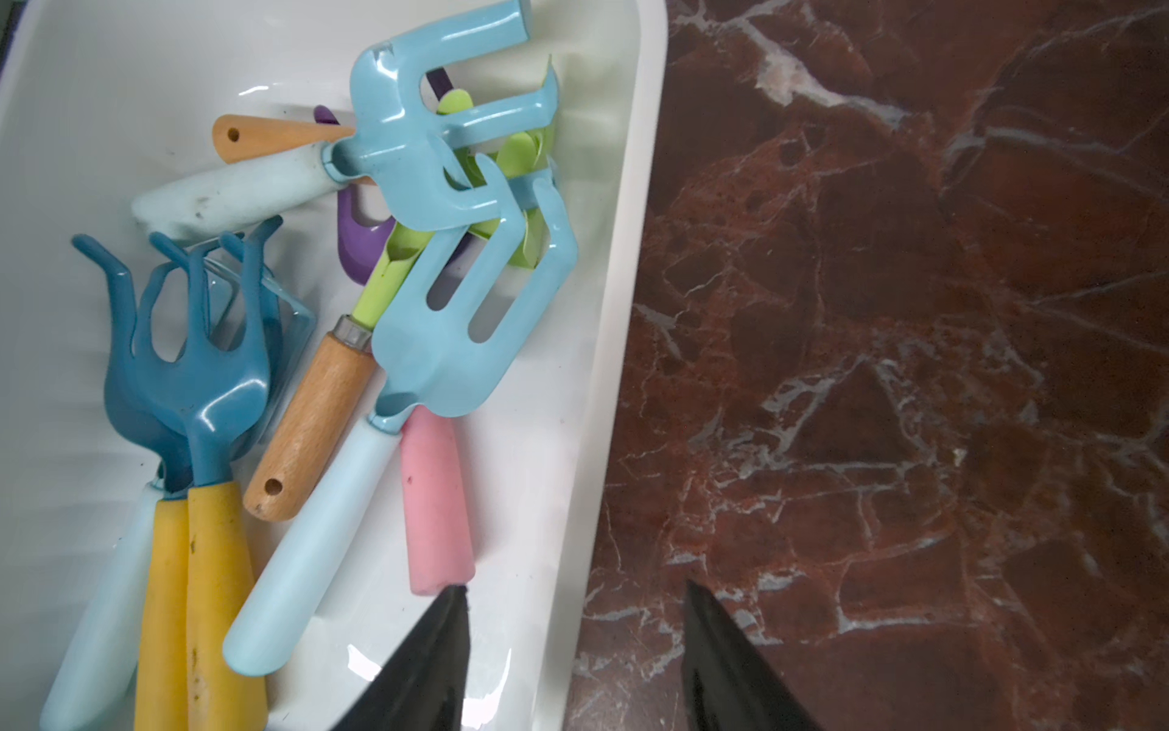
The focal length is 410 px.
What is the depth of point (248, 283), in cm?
17.1
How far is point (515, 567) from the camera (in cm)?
17.3
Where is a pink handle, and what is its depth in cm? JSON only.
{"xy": [440, 552], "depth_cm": 15.8}
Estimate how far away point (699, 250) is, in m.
0.183
